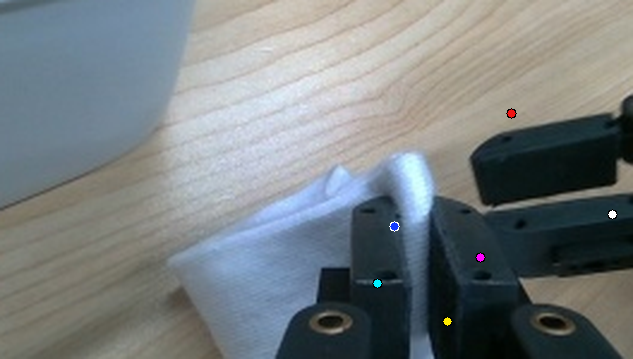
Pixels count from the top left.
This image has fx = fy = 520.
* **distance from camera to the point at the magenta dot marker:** 9 centimeters
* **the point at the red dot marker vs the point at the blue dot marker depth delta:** 19 centimeters
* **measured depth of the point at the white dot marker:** 16 centimeters
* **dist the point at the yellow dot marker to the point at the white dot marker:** 11 centimeters
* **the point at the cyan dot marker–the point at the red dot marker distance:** 24 centimeters
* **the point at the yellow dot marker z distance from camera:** 9 centimeters
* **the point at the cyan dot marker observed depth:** 8 centimeters
